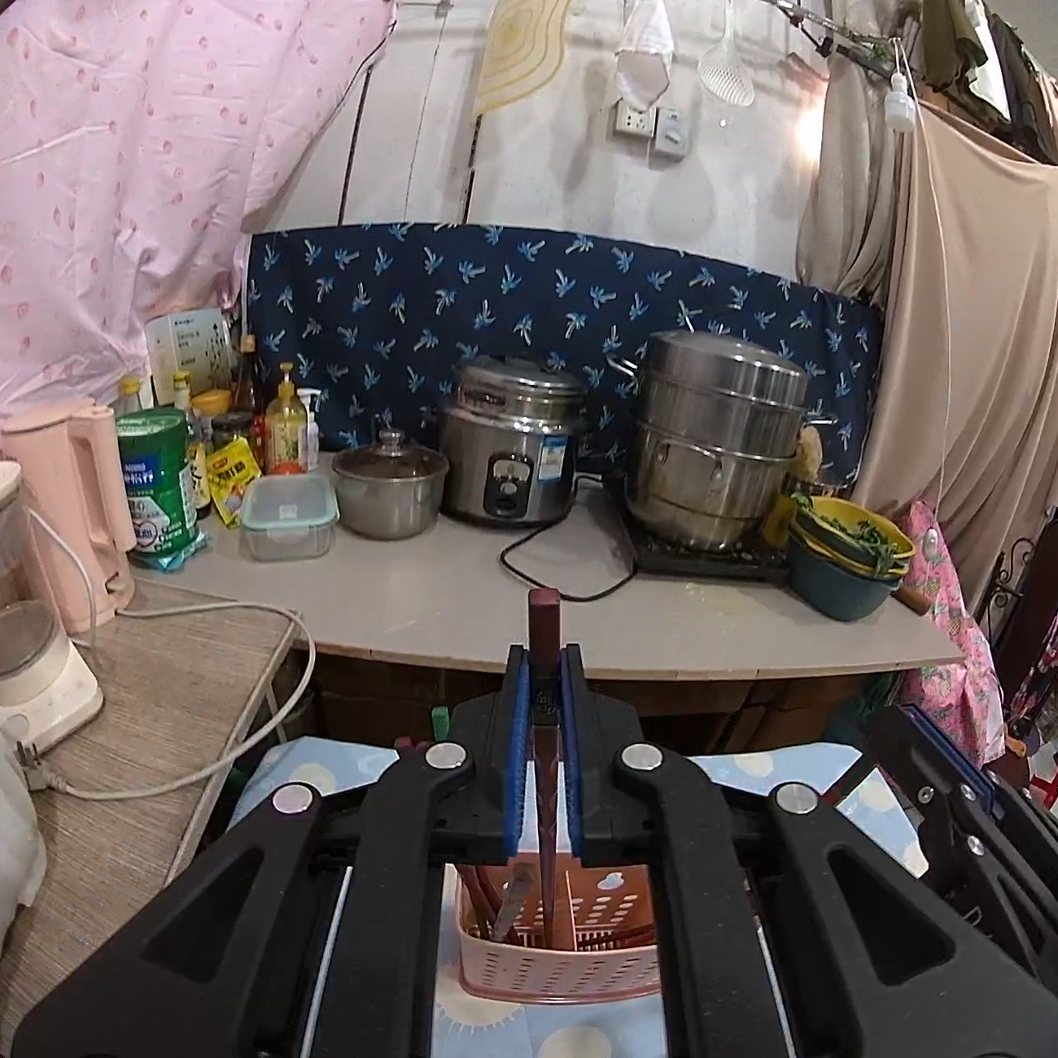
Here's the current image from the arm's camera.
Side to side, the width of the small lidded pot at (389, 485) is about 7.1 inches.
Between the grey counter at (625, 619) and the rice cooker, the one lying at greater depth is the rice cooker.
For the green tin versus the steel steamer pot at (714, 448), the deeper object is the steel steamer pot.
